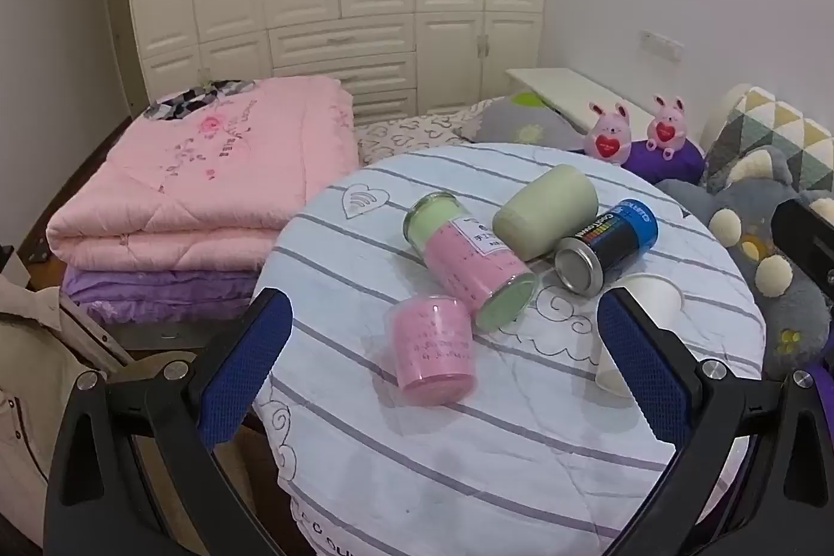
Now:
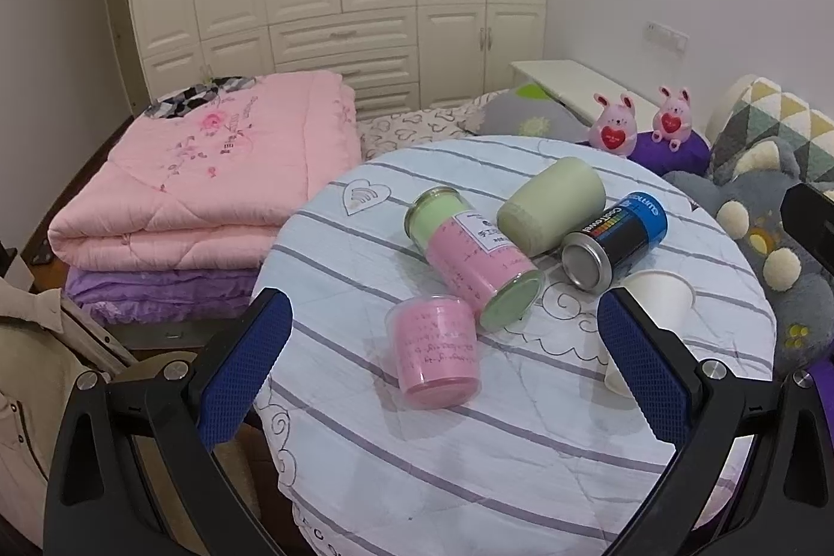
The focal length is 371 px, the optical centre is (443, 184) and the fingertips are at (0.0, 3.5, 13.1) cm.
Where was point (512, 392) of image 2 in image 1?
[506, 389]
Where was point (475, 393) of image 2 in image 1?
[471, 390]
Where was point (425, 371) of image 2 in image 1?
[423, 368]
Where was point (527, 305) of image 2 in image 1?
[521, 307]
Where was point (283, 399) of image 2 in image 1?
[283, 395]
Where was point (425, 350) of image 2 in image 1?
[423, 348]
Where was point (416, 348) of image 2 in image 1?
[414, 346]
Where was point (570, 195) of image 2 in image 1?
[563, 201]
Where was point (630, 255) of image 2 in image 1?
[621, 260]
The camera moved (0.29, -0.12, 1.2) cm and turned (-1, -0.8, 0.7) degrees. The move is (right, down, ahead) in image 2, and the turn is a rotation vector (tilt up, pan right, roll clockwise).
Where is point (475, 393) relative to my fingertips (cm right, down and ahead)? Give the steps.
Same point in image 1: (471, 390)
Lens distortion: large, but it has little effect on this depth
Corrected for the turn = (471, 390) rotated by (1, 0.8, -0.7) degrees = (478, 381)
Parallax in y = 381 - 393 = -12 px
Pixels from centre = 381 - 184 = 197 px
Depth = (focal length * move down - pixels from centre * move ahead) / parallax = (371 * (-0.12) - 197 * 1.2) / (-12) = (-44.52 - 236.4) / (-12) = -280.92 / (-12) = 23.4 cm
Right of the camera ≈ 2.3 cm
Down from the camera ≈ 15.0 cm
Offset = (right, down, depth) - fingertips = (2.3, 15.0, 23.4) - (0.0, 3.5, 13.1) = (2.3, 11.5, 10.3) cm
Would closing now pinch that exact spot? no
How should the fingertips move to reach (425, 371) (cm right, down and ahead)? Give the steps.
Same point in image 1: (423, 368)
Lens distortion: too large to triangulate
Depth by eye ≈ 21.6 cm
Right of the camera ≈ -1.1 cm
Down from the camera ≈ 12.0 cm
Offset = (right, down, depth) - fingertips = (-1.1, 12.0, 21.6) - (0.0, 3.5, 13.1) = (-1.1, 8.5, 8.5) cm
Would closing now pinch that exact spot? no
